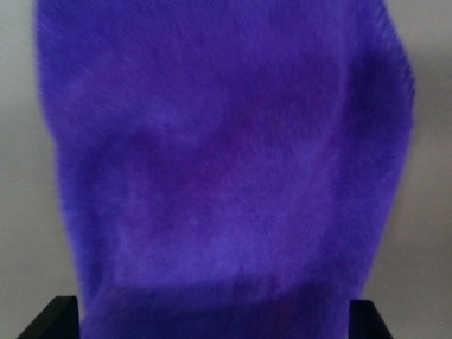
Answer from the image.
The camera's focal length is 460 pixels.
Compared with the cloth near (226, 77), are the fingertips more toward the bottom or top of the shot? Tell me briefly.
The fingertips are closer to the bottom edge than the cloth near (226, 77).
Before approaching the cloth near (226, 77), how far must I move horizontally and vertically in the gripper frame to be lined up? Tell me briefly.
Move 0.3 cm to the right and 8.2 cm up.
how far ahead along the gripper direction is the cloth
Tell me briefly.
Roughly 0.6 cm.
